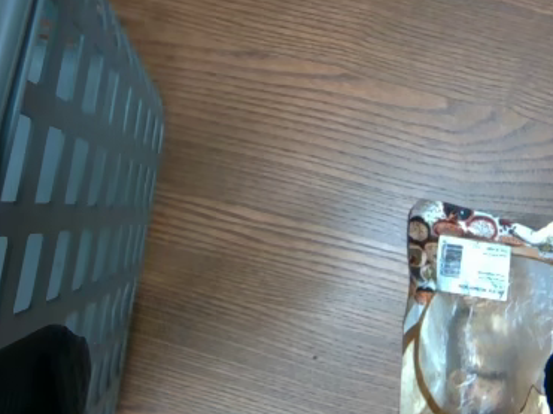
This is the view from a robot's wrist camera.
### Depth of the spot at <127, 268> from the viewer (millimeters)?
312mm

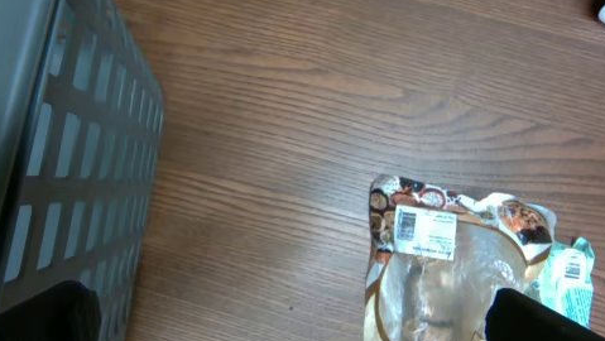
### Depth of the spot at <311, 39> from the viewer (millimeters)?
384mm

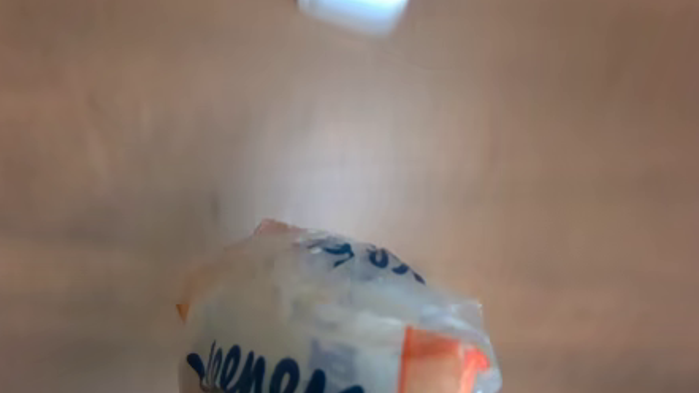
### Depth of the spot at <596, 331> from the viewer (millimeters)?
493mm

